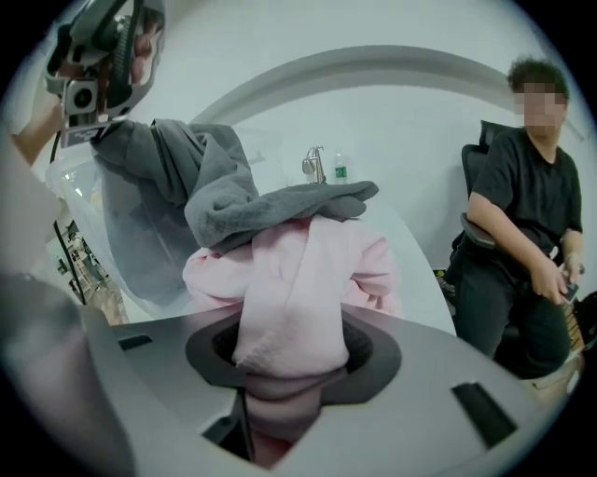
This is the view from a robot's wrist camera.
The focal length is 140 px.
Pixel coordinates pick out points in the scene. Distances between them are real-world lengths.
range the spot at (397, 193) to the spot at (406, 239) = 64.3 cm
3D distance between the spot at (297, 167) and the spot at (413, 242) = 80.6 cm
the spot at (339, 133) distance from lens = 68.3 cm
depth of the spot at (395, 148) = 60.6 cm
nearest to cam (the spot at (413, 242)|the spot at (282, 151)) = The spot at (413, 242)
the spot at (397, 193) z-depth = 71.7 cm
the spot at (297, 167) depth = 86.8 cm
